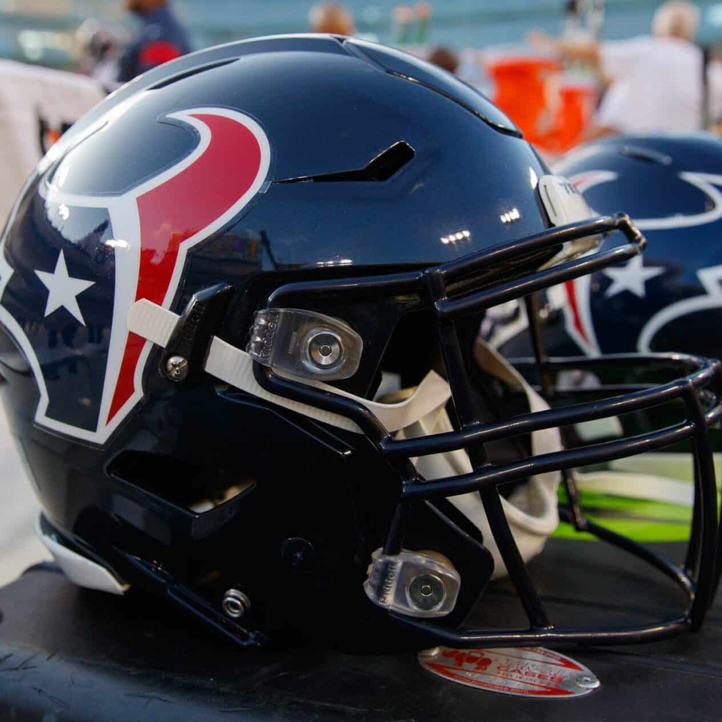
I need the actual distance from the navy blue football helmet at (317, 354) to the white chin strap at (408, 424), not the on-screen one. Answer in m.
About 0.059 m, straight-line.

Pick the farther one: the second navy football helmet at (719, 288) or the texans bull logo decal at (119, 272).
That would be the second navy football helmet.

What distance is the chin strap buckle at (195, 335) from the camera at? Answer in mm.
Close to 560 mm.

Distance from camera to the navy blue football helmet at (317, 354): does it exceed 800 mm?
Nope

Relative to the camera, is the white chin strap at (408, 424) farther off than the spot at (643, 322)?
Nope

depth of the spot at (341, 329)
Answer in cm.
That's 55.6 cm.

